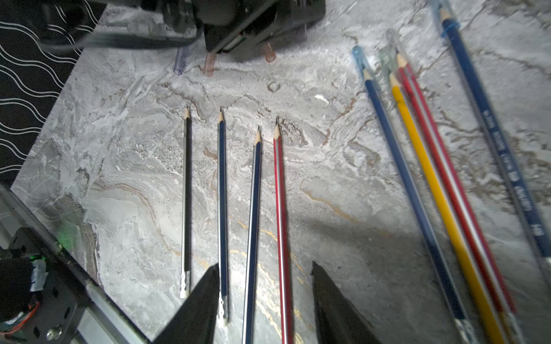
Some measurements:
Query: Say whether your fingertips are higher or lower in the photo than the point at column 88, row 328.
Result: Higher.
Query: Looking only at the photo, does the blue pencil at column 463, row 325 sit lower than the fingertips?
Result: Yes.
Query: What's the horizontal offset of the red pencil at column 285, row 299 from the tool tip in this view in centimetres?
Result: Right: 1.3 centimetres.
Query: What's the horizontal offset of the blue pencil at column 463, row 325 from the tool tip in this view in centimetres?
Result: Right: 10.5 centimetres.
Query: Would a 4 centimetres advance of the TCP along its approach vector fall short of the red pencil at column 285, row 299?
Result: No.
